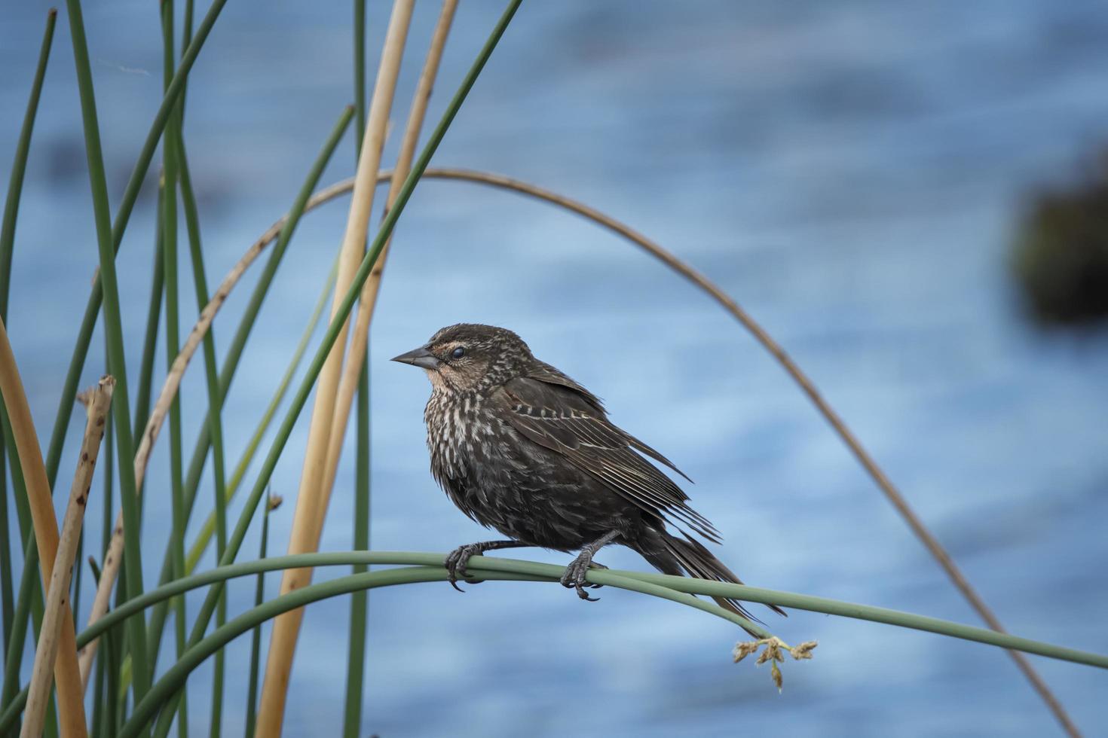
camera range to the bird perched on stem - 596 mm.
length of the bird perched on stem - 170 mm.
